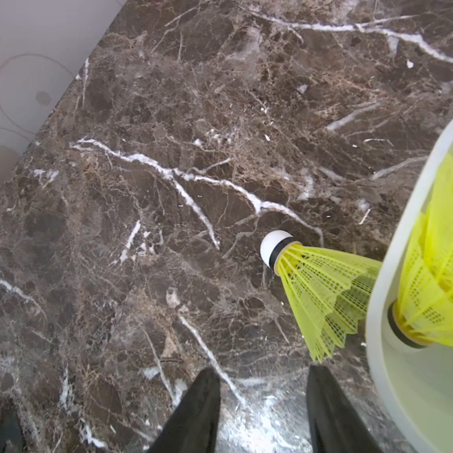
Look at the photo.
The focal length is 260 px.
[request] If the shuttlecock near (324,295) were slid sideways to the farther side edge of the photo, which edge would it reach, left or right?
[A] left [B] right
[reply] [A]
[request] Which way, left or right, should the robot turn its wrist to bring the storage box near (380,323) to the middle of the picture?
[A] left [B] right
[reply] [B]
